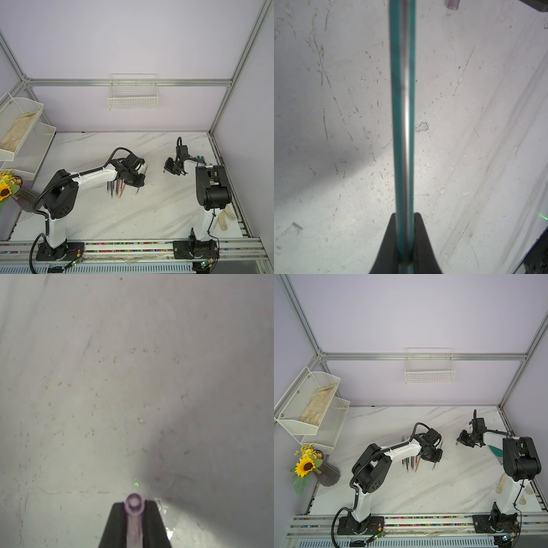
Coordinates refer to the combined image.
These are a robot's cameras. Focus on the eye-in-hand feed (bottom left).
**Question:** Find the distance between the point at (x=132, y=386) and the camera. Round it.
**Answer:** Around 11 cm.

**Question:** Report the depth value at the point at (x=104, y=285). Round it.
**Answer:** It's about 10 cm away.

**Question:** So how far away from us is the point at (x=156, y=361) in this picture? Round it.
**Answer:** It's about 10 cm away.

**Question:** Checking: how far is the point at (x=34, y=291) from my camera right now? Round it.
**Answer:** 13 cm, roughly.

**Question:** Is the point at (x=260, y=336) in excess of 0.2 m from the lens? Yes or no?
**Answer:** No

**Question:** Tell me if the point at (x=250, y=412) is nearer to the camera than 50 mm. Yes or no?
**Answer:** No

